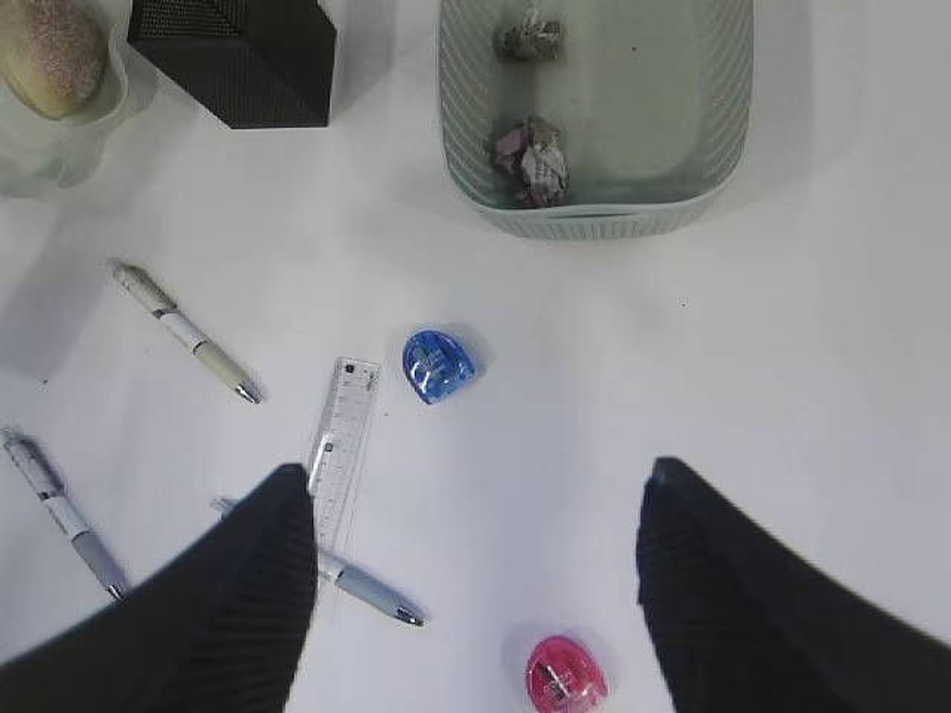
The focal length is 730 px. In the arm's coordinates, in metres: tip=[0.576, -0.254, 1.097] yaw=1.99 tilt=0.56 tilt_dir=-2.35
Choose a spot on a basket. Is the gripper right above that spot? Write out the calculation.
Basket: at (645, 92)
Where the gripper would land: (578, 416)
Error right in the image ≈ 0.043 m
Error up in the image ≈ 0.195 m
Image right, in the arm's axes = (cos(yaw), sin(yaw)) = (cos(1.99), sin(1.99)) = (-0.407, 0.913)
Image up, in the arm's axes = (-sin(yaw), cos(yaw)) = (-0.913, -0.407)
Move = error right * image right + error up * image up = 0.043 * (-0.407, 0.913) + 0.195 * (-0.913, -0.407) = (-0.196, -0.040) m
New position = tip + move = (0.576, -0.254) + (-0.196, -0.040) = (0.380, -0.294) m
Length of the move = sqrt((-0.196)^2 + (-0.040)^2) = 0.200 m
Lined up (within 0.02 m)? 0.200 >= 0.02, so no
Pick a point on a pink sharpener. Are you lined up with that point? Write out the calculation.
Pink sharpener: at (562, 675)
Where the gripper would land: (578, 416)
Error right in the image ≈ -0.009 m
Error up in the image ≈ -0.134 m
Image right, in the arm's axes = (cos(yaw), sin(yaw)) = (cos(1.99), sin(1.99)) = (-0.407, 0.913)
Image up, in the arm's axes = (-sin(yaw), cos(yaw)) = (-0.913, -0.407)
Move = error right * image right + error up * image up = -0.009 * (-0.407, 0.913) + (-0.134) * (-0.913, -0.407) = (0.126, 0.046) m
New position = tip + move = (0.576, -0.254) + (0.126, 0.046) = (0.702, -0.208) m
Length of the move = sqrt(0.126^2 + 0.046^2) = 0.134 m
Lined up (within 0.02 m)? 0.134 >= 0.02, so no
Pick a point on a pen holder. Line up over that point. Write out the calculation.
Pen holder: at (253, 58)
Where the gripper would land: (578, 416)
Error right in the image ≈ -0.170 m
Error up in the image ≈ 0.199 m
Image right, in the arm's axes = (cos(yaw), sin(yaw)) = (cos(1.99), sin(1.99)) = (-0.407, 0.913)
Image up, in the arm's axes = (-sin(yaw), cos(yaw)) = (-0.913, -0.407)
Move = error right * image right + error up * image up = -0.170 * (-0.407, 0.913) + 0.199 * (-0.913, -0.407) = (-0.112, -0.236) m
New position = tip + move = (0.576, -0.254) + (-0.112, -0.236) = (0.464, -0.490) m
Length of the move = sqrt((-0.112)^2 + (-0.236)^2) = 0.261 m
Lined up before moving (within 0.02 m)? 0.261 >= 0.02, so no
